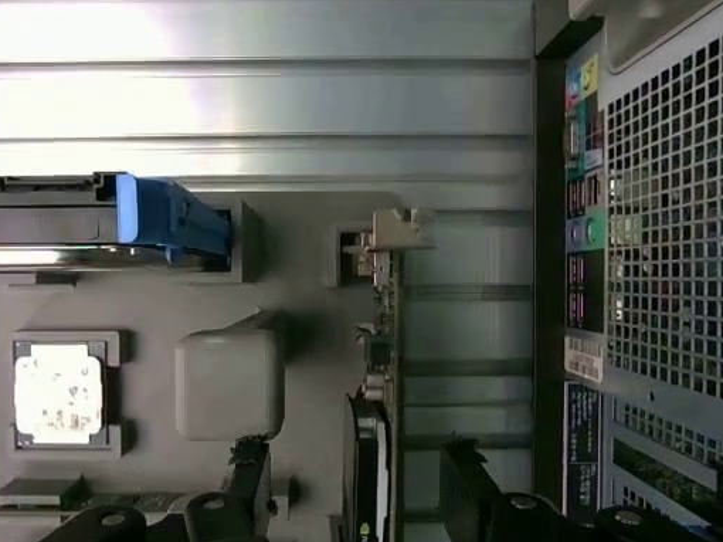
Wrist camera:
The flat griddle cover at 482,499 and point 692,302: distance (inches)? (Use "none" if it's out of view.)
none
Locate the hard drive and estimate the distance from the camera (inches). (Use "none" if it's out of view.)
14,219, 5.3 inches
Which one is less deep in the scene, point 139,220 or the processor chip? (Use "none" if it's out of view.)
point 139,220
